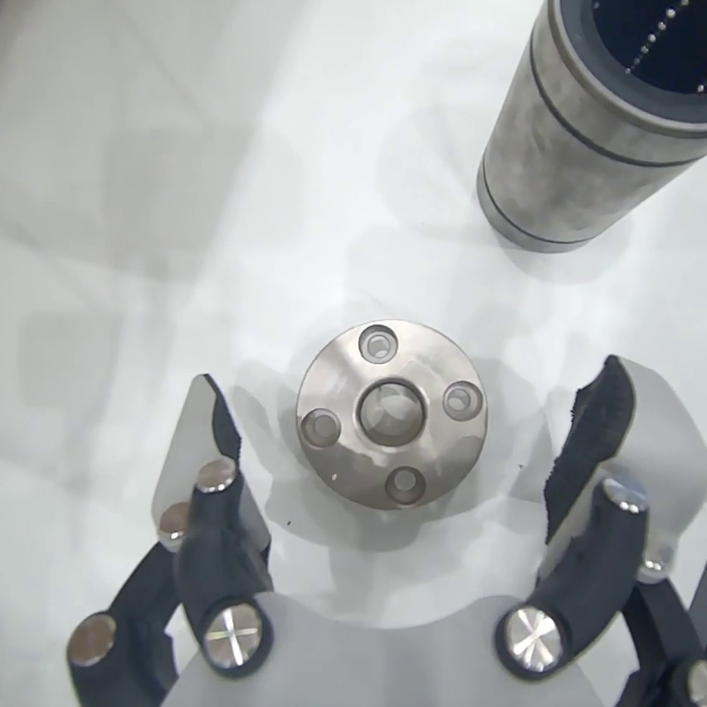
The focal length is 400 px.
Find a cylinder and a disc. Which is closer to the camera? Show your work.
Cylinder: at (624, 101), depth ~ 7.1 cm
Disc: at (392, 414), depth ~ 12.2 cm
Compare the depths: 7.1 < 12.2
Closer to the camera: cylinder
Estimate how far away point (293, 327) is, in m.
0.139
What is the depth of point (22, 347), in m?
0.138
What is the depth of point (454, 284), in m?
0.139
